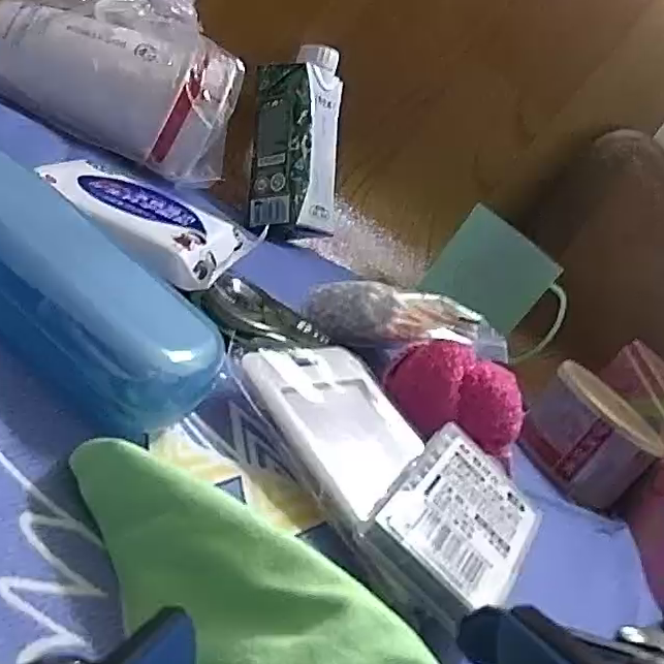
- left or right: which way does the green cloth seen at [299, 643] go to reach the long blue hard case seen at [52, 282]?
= left
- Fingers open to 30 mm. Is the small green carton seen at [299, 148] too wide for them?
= Yes
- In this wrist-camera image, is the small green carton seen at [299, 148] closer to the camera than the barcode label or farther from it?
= farther
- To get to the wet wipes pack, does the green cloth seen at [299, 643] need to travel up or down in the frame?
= up
